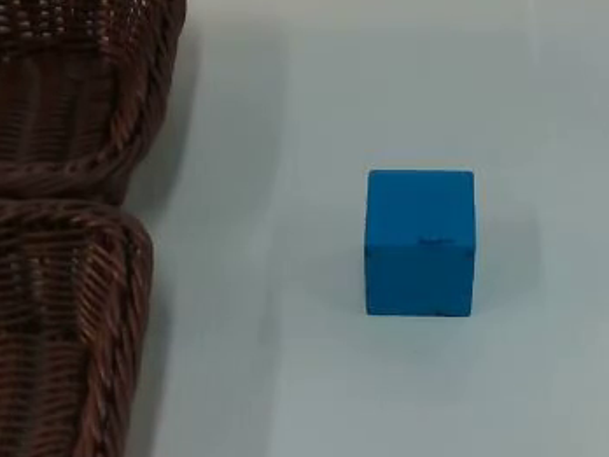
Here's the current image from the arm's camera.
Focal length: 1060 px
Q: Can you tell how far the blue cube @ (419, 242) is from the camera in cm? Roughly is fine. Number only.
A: 46
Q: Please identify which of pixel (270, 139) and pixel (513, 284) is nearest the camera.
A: pixel (513, 284)
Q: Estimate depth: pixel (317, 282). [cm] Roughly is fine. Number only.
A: 51
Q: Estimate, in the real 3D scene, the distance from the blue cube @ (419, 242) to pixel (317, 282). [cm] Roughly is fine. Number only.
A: 7
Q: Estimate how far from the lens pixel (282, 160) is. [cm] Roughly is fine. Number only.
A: 58
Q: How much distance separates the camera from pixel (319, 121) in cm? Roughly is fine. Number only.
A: 60
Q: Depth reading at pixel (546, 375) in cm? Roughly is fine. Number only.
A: 47
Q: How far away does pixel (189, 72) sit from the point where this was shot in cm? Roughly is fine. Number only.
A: 64
